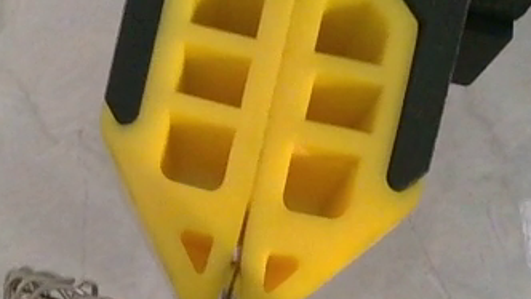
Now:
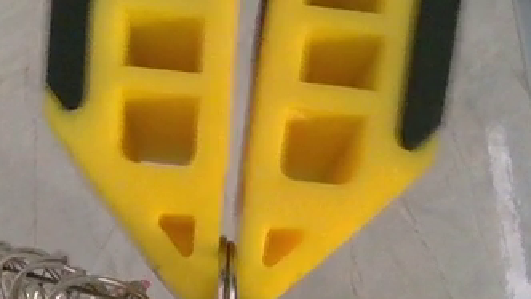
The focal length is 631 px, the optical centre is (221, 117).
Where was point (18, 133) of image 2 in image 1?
[70, 191]
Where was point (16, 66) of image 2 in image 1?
[72, 128]
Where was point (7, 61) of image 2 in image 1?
[63, 123]
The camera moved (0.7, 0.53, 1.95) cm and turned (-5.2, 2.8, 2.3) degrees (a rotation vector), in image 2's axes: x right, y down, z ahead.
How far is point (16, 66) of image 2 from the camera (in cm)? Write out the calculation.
In image 1: (72, 128)
Lens distortion: small
Without the rotation = (72, 128) rotated by (5.2, -2.8, -2.3) degrees = (38, 77)
Disparity in x = 38 - 16 = 22 px
Pixels from centre = 38 - 221 = -183 px
Depth = (focal length * move right - pixels from centre * move ahead) / disparity = (631 * 0.7 - (-183) * 1.95) / 22 = (441.7 - (-356.85)) / 22 = 798.55 / 22 = 36.3 cm
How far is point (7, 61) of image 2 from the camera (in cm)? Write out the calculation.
In image 1: (63, 123)
Lens distortion: small
Without the rotation = (63, 123) rotated by (5.2, -2.8, -2.3) degrees = (29, 72)
Disparity in x = 29 - 7 = 22 px
Pixels from centre = 29 - 221 = -192 px
Depth = (focal length * move right - pixels from centre * move ahead) / disparity = (631 * 0.7 - (-192) * 1.95) / 22 = (441.7 - (-374.4)) / 22 = 816.1 / 22 = 37.1 cm
